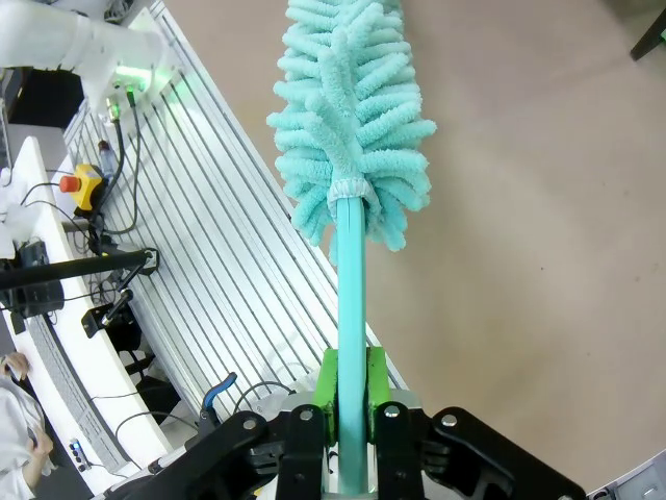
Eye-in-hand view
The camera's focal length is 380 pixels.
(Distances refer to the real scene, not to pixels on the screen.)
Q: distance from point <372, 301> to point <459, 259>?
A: 9.8 cm
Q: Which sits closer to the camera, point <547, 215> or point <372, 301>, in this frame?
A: point <547, 215>
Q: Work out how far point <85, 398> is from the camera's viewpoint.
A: 68.7 cm
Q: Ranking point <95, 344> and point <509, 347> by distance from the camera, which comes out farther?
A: point <95, 344>
